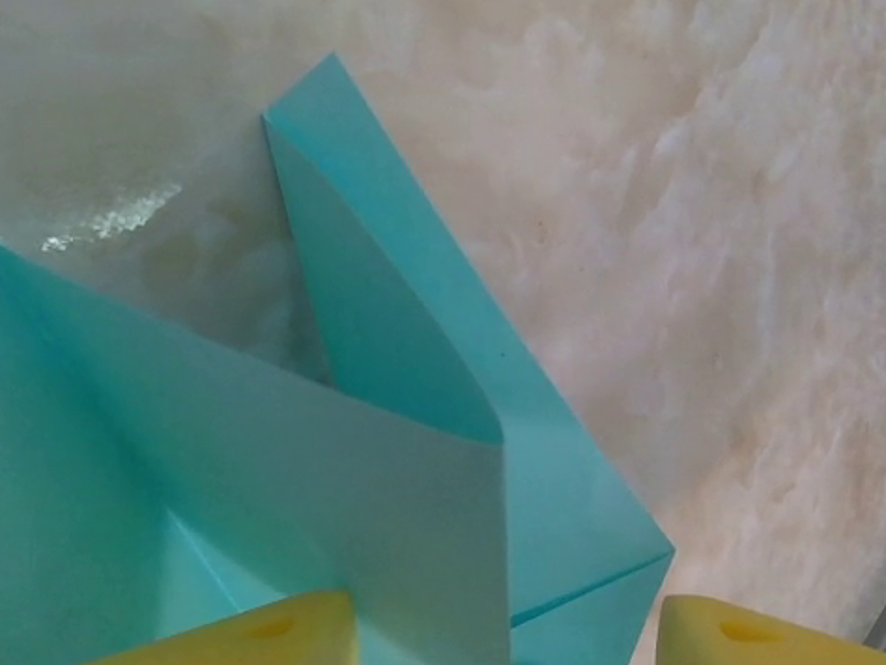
- How far away from the fingertips is the light-blue paper plane at pixel <129, 482>, in cm?
- The gap from the gripper tips to the light-blue paper plane at pixel <129, 482> is around 5.7 cm.
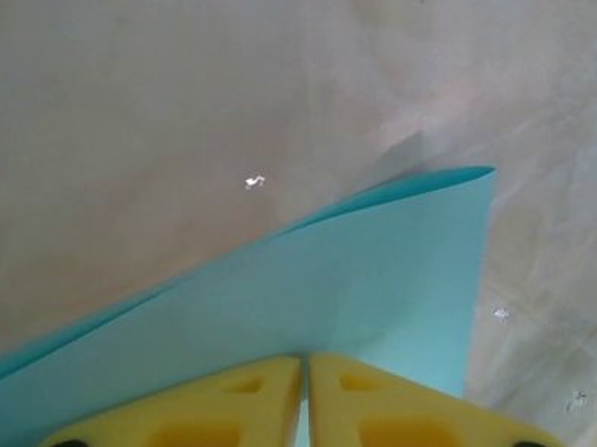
- How far away from the fingertips is the thin matte light-blue paper sheet at pixel <373, 278>, in cm?
- The gap from the gripper tips to the thin matte light-blue paper sheet at pixel <373, 278> is around 2.0 cm.
